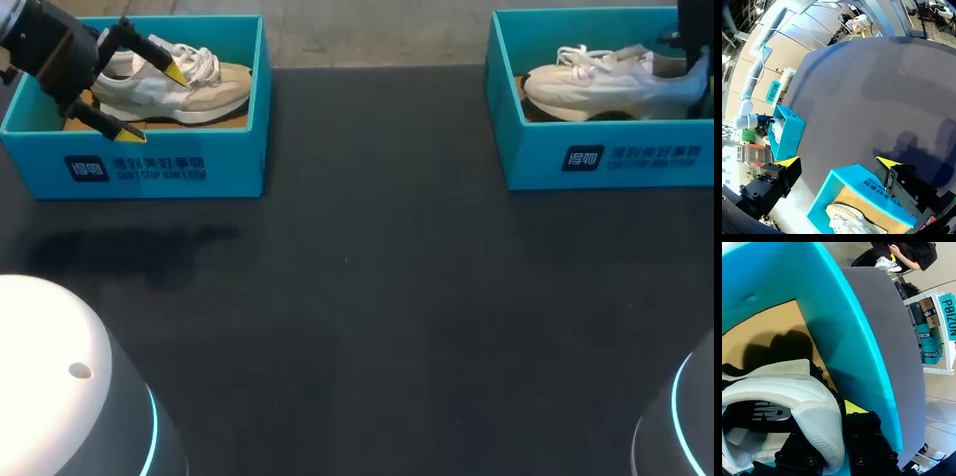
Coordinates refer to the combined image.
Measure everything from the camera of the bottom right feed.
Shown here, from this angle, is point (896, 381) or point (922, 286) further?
point (922, 286)

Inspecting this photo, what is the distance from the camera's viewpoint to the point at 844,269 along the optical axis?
229 mm

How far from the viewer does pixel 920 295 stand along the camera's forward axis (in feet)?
2.49

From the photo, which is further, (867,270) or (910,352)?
(910,352)

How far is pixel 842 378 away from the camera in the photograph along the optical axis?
0.16 m

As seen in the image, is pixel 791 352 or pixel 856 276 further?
pixel 856 276

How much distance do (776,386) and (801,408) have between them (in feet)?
0.07

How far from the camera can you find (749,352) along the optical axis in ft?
0.50

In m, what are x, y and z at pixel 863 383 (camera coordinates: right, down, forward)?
(0.025, 0.025, 0.114)

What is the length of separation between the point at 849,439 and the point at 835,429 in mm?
11

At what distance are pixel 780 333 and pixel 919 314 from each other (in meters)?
1.20

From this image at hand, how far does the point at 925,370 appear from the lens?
102.9cm

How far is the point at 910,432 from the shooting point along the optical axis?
0.35 m

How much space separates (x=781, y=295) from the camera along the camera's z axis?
146mm

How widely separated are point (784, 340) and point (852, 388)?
13.2cm

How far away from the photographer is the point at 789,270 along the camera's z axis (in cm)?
10.3

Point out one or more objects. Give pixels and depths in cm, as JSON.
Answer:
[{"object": "shoe", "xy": [776, 382], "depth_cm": 7.0}]

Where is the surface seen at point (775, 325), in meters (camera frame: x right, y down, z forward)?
(-0.106, -0.055, 0.169)
